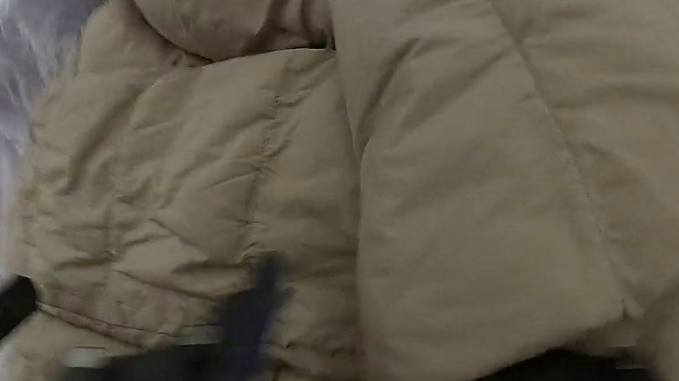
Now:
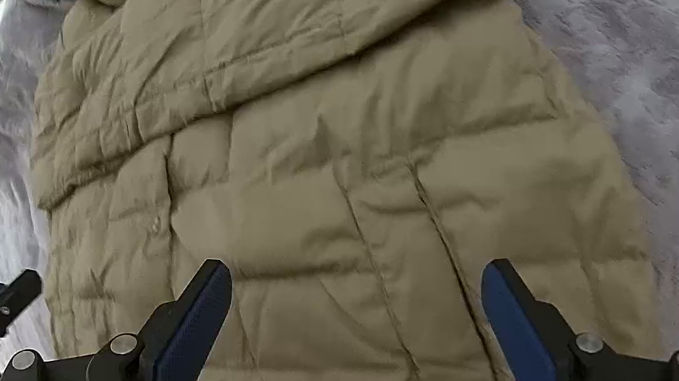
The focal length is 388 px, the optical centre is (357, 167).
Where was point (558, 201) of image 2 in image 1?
out of view
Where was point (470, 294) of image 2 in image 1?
out of view
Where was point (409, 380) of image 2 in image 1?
out of view
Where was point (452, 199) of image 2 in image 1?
out of view
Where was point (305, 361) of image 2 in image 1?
out of view
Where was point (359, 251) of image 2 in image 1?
out of view
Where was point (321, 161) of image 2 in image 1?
out of view
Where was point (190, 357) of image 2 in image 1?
on the gripper
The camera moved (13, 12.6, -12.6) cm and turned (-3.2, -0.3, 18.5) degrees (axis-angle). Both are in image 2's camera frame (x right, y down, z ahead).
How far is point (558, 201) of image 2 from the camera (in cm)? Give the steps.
In image 1: out of view, so can't triangulate
Depth ≈ 14.8 cm
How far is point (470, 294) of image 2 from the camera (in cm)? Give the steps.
In image 1: out of view, so can't triangulate
Depth ≈ 15.9 cm
